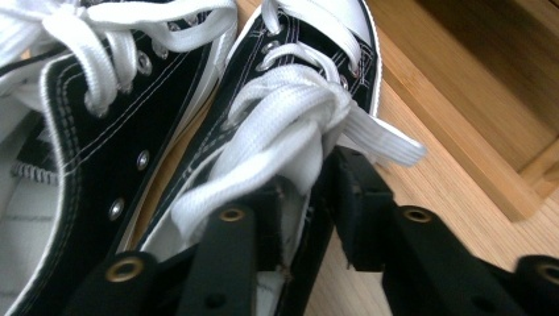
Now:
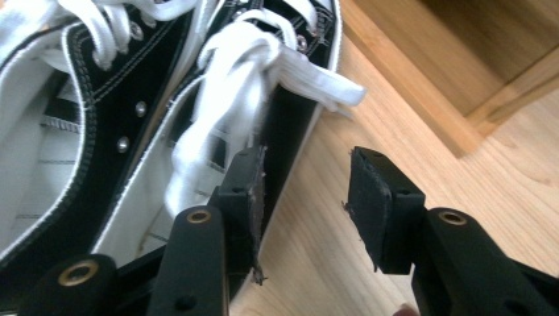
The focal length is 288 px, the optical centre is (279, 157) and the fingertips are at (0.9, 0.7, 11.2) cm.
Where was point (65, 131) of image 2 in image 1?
[41, 182]
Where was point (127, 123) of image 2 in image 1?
[124, 179]
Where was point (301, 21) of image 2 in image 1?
[343, 59]
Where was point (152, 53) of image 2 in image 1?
[161, 89]
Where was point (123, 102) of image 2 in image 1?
[120, 153]
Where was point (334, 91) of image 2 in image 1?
[395, 152]
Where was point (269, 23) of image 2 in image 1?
[309, 60]
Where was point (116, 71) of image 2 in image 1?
[114, 117]
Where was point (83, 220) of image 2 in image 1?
out of view
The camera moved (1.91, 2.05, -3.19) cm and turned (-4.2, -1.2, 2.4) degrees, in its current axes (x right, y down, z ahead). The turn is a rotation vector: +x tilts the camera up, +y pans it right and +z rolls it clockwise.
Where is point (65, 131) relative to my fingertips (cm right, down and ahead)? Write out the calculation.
Same point in image 1: (41, 182)
Lens distortion: small
With the camera's turn undone = (41, 182) rotated by (4.2, 1.2, -2.4) degrees = (53, 170)
Parallax in y = 170 - 131 = 39 px
Pixels from centre = 170 - 157 = 13 px
Depth = (focal length * move down - pixels from centre * move ahead) / parallax = (288 * 2.05 - 13 * (-3.19)) / 39 = (590.4 - (-41.47)) / 39 = 631.87 / 39 = 16.2 cm
Right of the camera ~ -12.2 cm
Down from the camera ~ -1.5 cm
From the fingertips = (right, down, depth) - fingertips = (-12.2, -1.5, 16.2) - (0.9, 0.7, 11.2) = (-13.1, -2.2, 5.0) cm
Would closing now pinch that exact spot? no
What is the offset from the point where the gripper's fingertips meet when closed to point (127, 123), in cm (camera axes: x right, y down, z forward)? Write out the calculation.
Same point in image 1: (124, 179)
Lens distortion: small
With the camera's turn undone = (124, 179) rotated by (4.2, 1.2, -2.4) degrees = (133, 164)
Parallax in y = 164 - 123 = 41 px
Pixels from centre = 164 - 157 = 7 px
Depth = (focal length * move down - pixels from centre * move ahead) / parallax = (288 * 2.05 - 7 * (-3.19)) / 41 = (590.4 - (-22.33)) / 41 = 612.73 / 41 = 14.9 cm
Right of the camera = (x - centre x) * depth / focal length = (127 - 279) * 14.9 / 288 = -7.9 cm
Down from the camera = (y - centre y) * depth / focal length = (123 - 157) * 14.9 / 288 = -1.8 cm
From the fingertips = (right, down, depth) - fingertips = (-7.9, -1.8, 14.9) - (0.9, 0.7, 11.2) = (-8.8, -2.5, 3.7) cm
Would closing now pinch that exact spot? no
